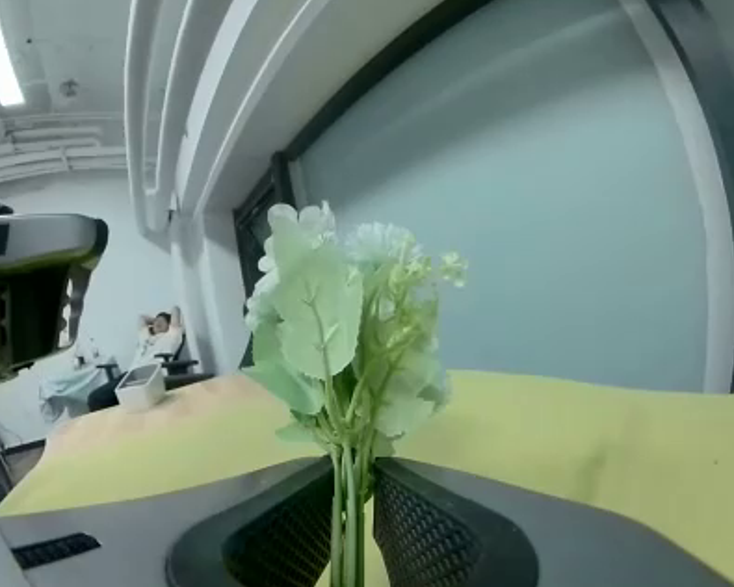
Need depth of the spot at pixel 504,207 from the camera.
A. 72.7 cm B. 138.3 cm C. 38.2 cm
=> A
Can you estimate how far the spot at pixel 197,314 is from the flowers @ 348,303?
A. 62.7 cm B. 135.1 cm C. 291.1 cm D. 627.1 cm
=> C
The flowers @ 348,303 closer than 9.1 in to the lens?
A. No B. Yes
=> B
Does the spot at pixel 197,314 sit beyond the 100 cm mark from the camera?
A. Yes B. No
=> A
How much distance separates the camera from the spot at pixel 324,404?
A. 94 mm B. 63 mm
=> A
